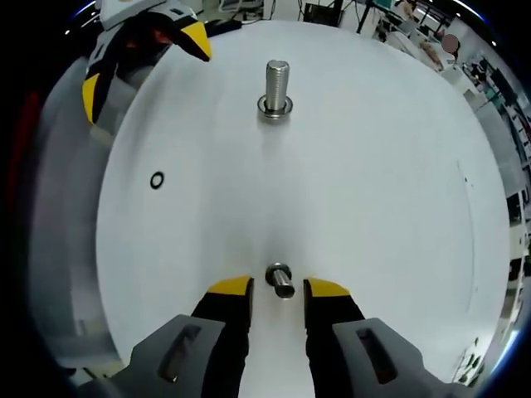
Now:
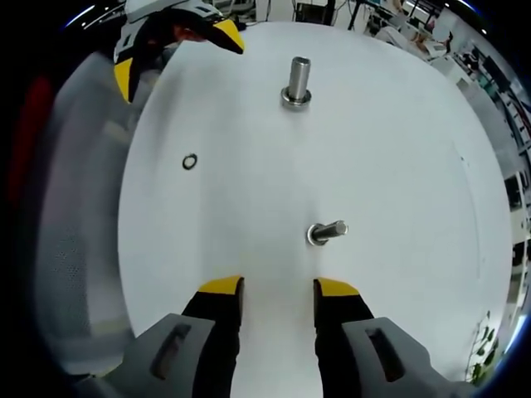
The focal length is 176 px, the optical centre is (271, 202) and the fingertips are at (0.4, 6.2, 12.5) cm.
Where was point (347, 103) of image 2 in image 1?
[338, 113]
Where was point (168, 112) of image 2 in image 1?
[145, 121]
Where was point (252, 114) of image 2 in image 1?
[225, 127]
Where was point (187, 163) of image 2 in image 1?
[154, 182]
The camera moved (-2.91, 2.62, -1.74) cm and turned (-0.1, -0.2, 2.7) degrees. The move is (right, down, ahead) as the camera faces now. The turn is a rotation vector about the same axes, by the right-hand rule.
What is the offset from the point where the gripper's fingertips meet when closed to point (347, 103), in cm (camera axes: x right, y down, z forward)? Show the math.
Match in image 1: (338, 113)
Lens distortion: too large to triangulate
Estimated depth ≈ 19.7 cm
Right of the camera ≈ 10.3 cm
Down from the camera ≈ -13.6 cm
Offset = (right, down, depth) − fingertips = (10.3, -13.6, 19.7) − (0.4, 6.2, 12.5) = (9.9, -19.8, 7.2) cm
Would the fingertips close on that exact spot? no
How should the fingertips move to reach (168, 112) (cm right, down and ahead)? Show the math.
Match in image 1: (145, 121)
Lens distortion: too large to triangulate
Estimated depth ≈ 19.4 cm
Right of the camera ≈ -14.7 cm
Down from the camera ≈ -12.9 cm
Offset = (right, down, depth) − fingertips = (-14.7, -12.9, 19.4) − (0.4, 6.2, 12.5) = (-15.1, -19.1, 6.9) cm
Would the fingertips close on that exact spot? no
